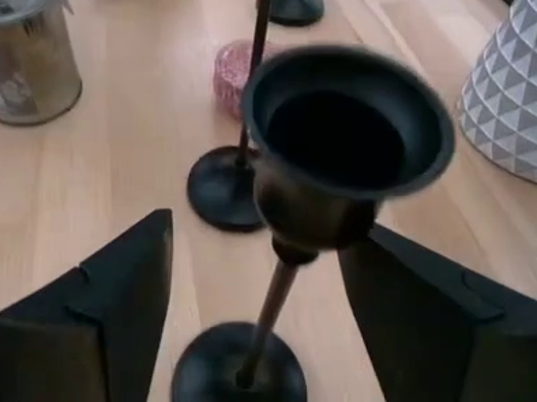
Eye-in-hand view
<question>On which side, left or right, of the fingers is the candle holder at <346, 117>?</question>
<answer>right</answer>
